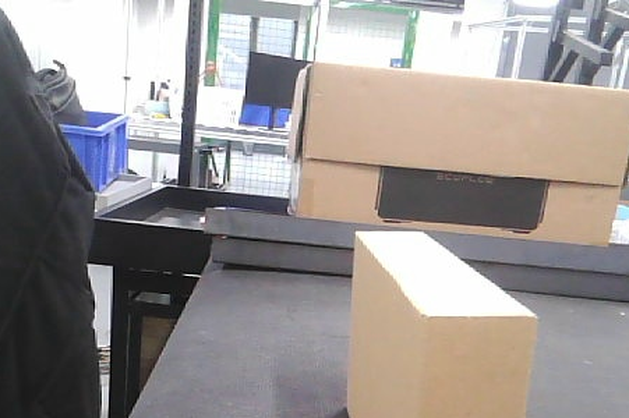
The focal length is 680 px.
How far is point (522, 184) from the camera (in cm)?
98.3
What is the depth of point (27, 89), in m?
0.860
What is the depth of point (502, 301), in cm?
32.6
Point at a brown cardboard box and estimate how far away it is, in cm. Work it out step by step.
Location: (470, 153)
Opposite edges: (290, 137), (624, 168)
Apparent span = sqrt((624 - 290)**2 + (168 - 137)**2) = 335 px
Actual span ~ 47.4 cm
Depth = focal length * actual span / apparent span = 680 * 47.4 / 335 = 96.2 cm
